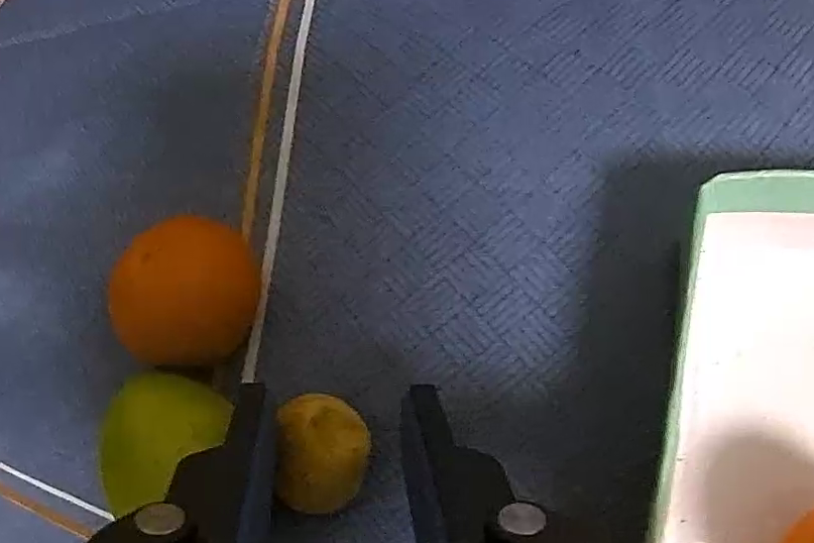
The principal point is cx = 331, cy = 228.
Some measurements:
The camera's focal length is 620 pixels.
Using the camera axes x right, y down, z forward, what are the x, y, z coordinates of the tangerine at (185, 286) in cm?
-3.3, 1.0, 13.9
